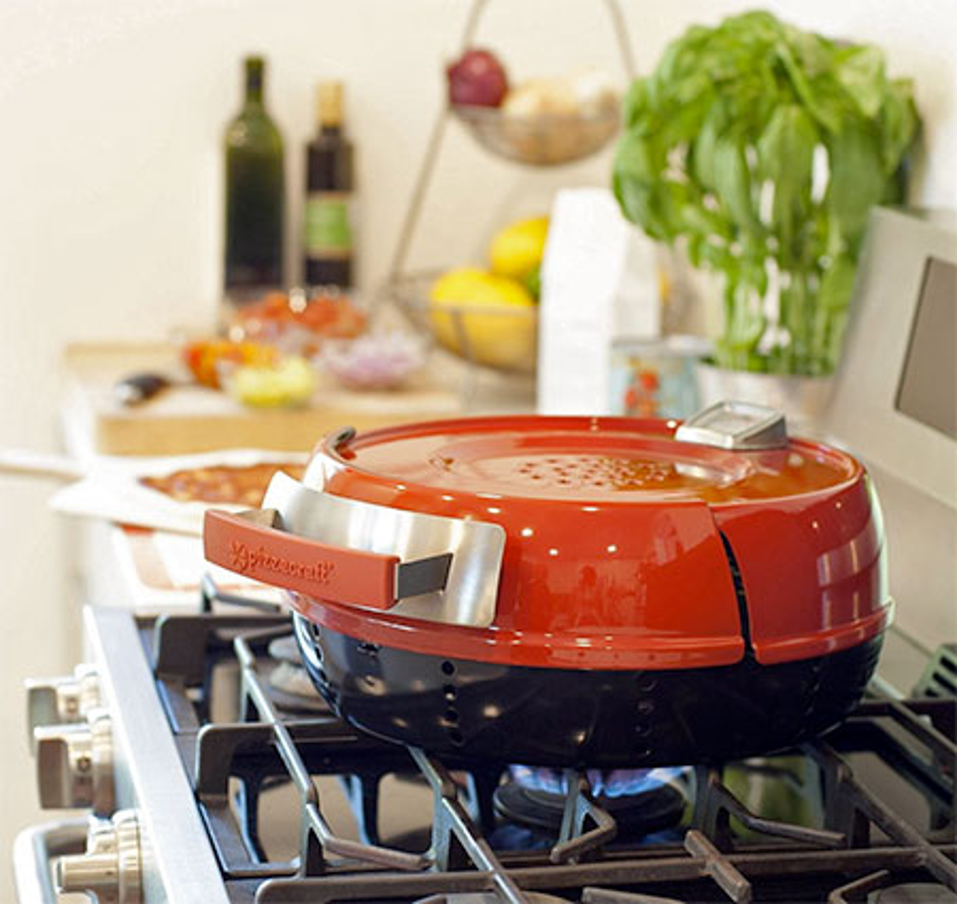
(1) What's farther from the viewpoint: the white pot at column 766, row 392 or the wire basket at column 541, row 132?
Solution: The wire basket
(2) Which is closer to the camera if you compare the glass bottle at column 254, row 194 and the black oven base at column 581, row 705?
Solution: The black oven base
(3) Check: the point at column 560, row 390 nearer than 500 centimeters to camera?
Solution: Yes
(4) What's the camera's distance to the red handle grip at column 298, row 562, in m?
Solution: 1.72 meters
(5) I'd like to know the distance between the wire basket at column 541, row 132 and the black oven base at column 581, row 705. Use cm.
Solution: 146 centimeters
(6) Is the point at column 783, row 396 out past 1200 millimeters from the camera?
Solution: Yes
